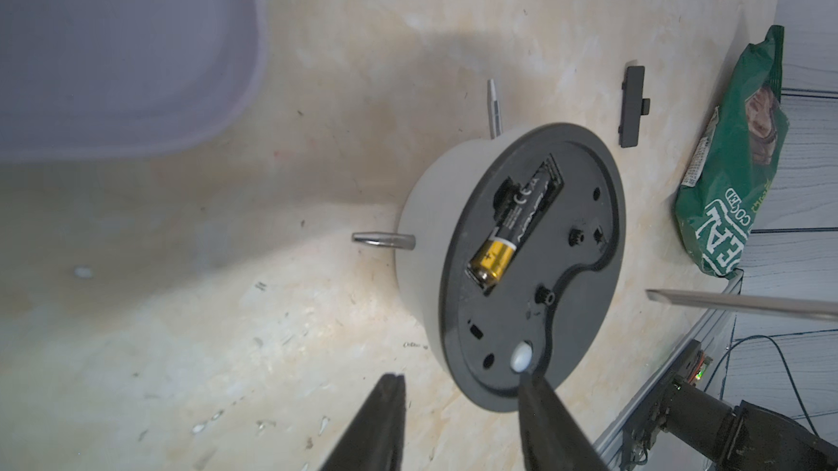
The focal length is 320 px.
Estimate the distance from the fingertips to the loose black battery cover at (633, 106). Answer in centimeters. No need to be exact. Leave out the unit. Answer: 23
